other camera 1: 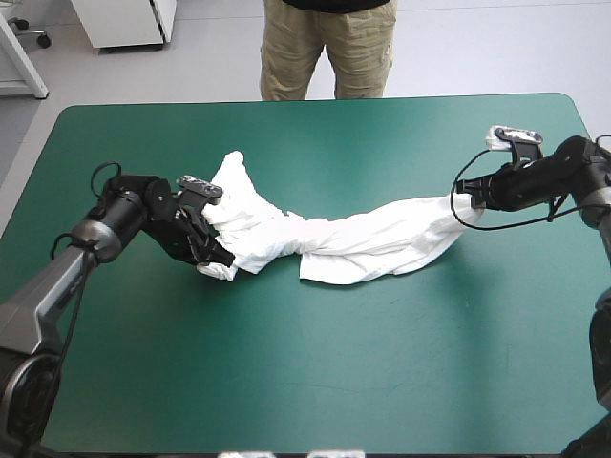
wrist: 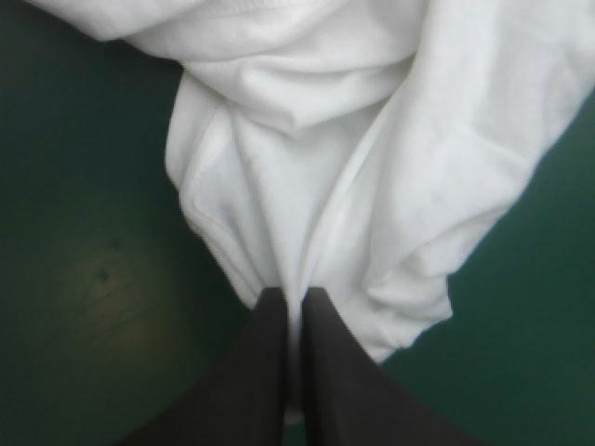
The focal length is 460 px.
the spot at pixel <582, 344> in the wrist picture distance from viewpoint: 19.4cm
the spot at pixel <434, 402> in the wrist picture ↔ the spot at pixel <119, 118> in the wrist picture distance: 17.0cm
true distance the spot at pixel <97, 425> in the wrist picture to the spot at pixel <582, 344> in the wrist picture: 20.4cm
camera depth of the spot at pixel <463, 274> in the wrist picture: 18.6cm
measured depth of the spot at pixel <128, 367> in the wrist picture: 18.6cm
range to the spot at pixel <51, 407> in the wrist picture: 18.8cm
